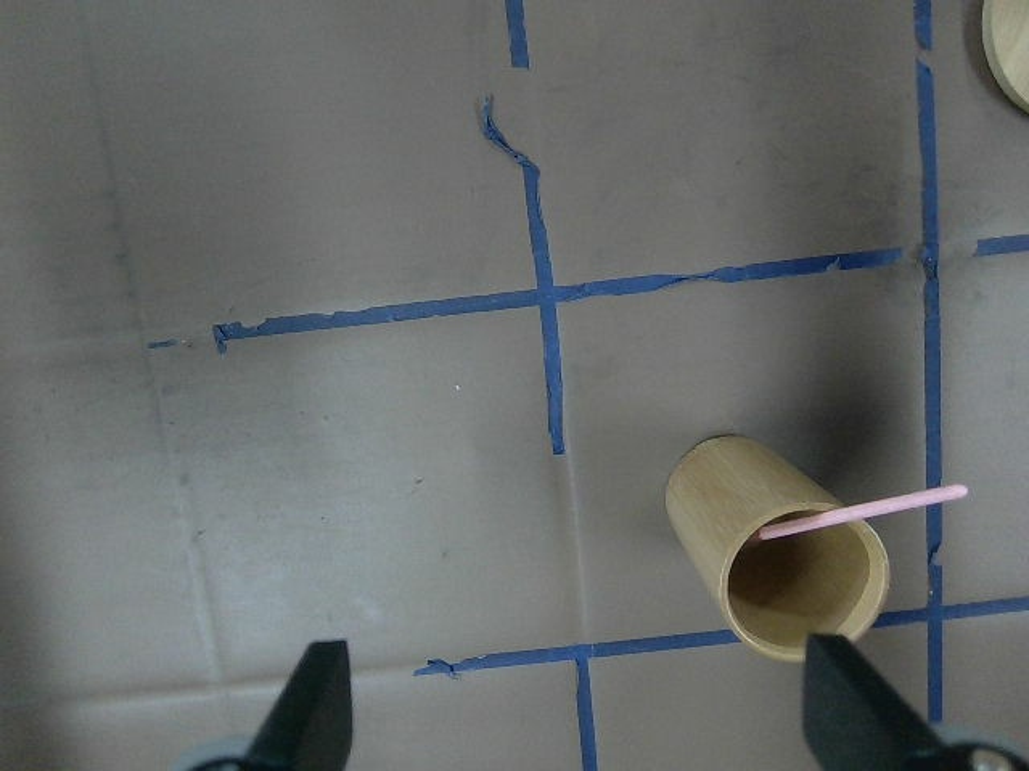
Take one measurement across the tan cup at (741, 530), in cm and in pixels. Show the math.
Real size ≈ 14.0 cm
Endpoints: (672, 474), (864, 630)
Size in the image = √((864 - 672)² + (630 - 474)²) = 247 px
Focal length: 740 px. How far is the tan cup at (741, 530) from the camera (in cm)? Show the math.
Depth = focal length · real size / size in the image = 740 · 14.0 / 247 = 41.9 cm
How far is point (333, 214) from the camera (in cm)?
45.1
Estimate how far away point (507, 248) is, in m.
0.455
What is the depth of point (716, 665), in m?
0.502
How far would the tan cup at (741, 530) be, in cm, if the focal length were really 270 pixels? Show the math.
Depth = focal length · real size / size in the image = 270 · 14.0 / 247 = 15.3 cm
